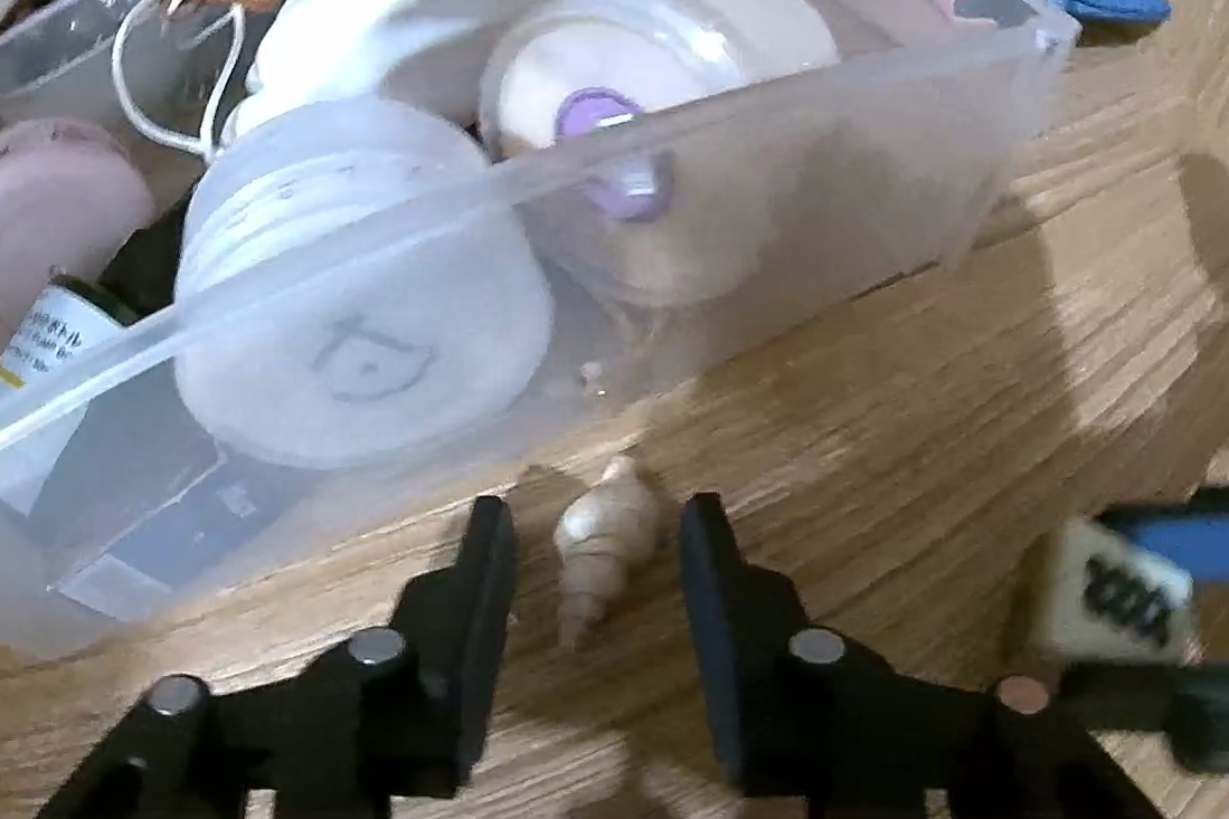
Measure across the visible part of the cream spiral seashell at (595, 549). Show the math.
True size ≈ 1.7 cm
Edges: (558, 518), (631, 579)
Size in the image = sqrt((631 - 558)^2 + (579 - 518)^2) = 95 px
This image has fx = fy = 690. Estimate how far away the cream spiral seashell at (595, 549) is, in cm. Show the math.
Distance from the camera = focal length * true size / size in the image = 690 * 1.7 / 95 = 12.3 cm
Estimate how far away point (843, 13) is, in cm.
16.2
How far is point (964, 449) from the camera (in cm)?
13.7
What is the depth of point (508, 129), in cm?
14.1
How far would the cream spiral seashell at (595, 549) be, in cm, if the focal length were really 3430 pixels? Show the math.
Distance from the camera = focal length * true size / size in the image = 3430 * 1.7 / 95 = 61.4 cm
